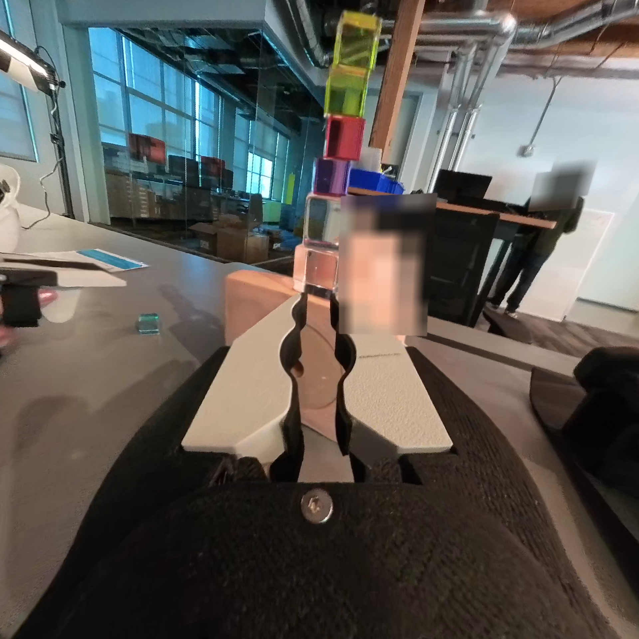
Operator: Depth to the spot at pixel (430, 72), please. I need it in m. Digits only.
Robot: 3.27
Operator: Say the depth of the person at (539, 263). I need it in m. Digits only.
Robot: 3.03
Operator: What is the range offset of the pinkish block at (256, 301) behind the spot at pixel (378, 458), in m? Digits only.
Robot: 0.18
